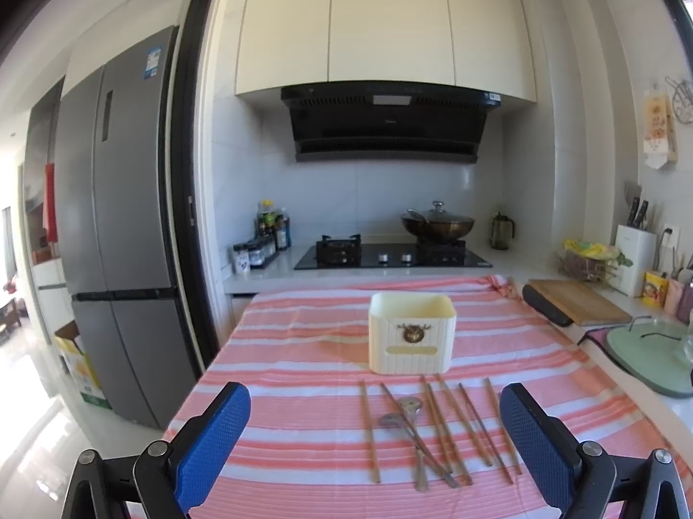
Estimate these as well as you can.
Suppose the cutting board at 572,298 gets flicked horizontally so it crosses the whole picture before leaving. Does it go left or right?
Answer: Left.
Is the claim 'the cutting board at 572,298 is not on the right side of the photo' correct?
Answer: No.
